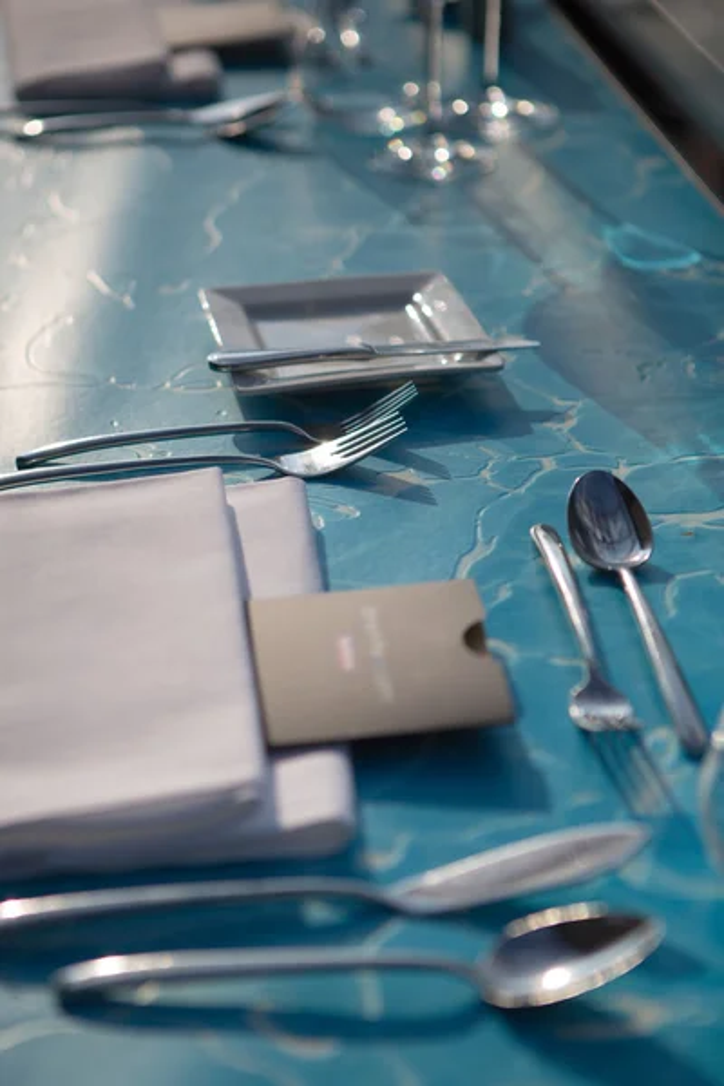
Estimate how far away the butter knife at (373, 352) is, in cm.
81.2
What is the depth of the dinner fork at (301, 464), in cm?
77.6
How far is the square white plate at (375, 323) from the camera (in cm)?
90.4
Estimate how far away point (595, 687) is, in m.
0.587
